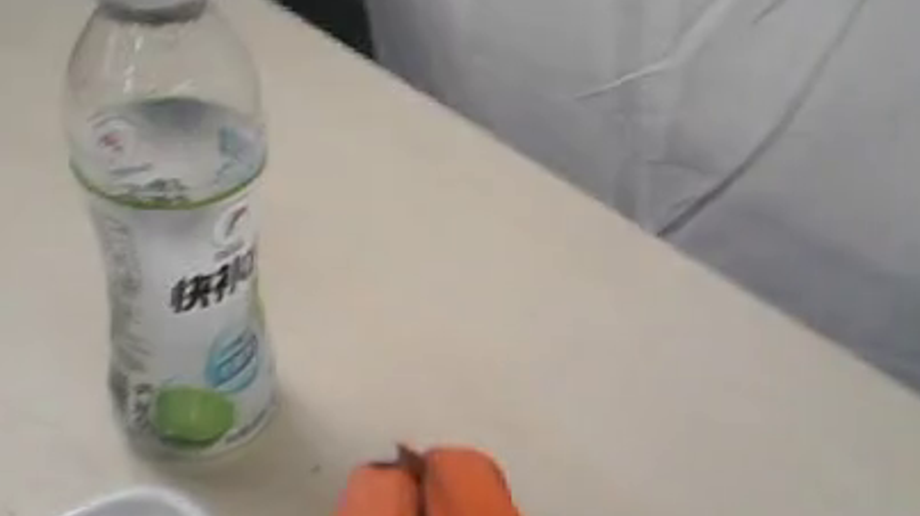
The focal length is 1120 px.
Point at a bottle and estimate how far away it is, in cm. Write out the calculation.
Pixel: (163, 122)
Opposite edges: (87, 191), (261, 167)
Apparent size = √((261 − 87)² + (191 − 167)²) = 176 px
True size ≈ 5.7 cm
Depth = focal length × true size ÷ apparent size = 1120 × 5.7 ÷ 176 = 36.3 cm
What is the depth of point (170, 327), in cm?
40.5
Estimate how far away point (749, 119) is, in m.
0.619
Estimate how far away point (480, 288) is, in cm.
56.8
